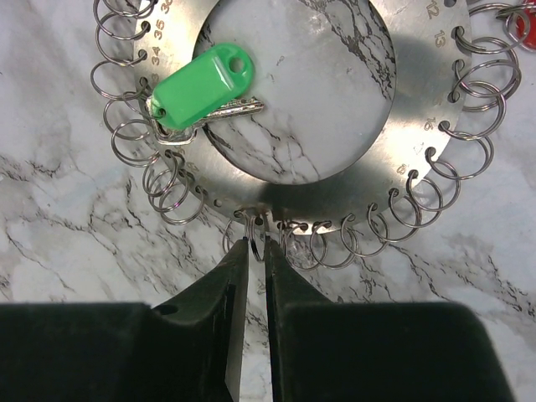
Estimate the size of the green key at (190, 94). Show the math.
Actual size ~ 4.9 cm
Opposite edges: (159, 116), (249, 56)
Apparent size = sqrt((249 - 159)**2 + (116 - 56)**2) = 108 px
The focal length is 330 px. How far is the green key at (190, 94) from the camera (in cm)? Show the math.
Depth = focal length * actual size / apparent size = 330 * 4.9 / 108 = 15.0 cm
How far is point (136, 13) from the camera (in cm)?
13.9
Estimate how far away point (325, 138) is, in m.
0.148
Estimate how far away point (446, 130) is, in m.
0.134
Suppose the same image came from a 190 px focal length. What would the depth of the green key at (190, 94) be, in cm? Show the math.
Depth = focal length * actual size / apparent size = 190 * 4.9 / 108 = 8.6 cm
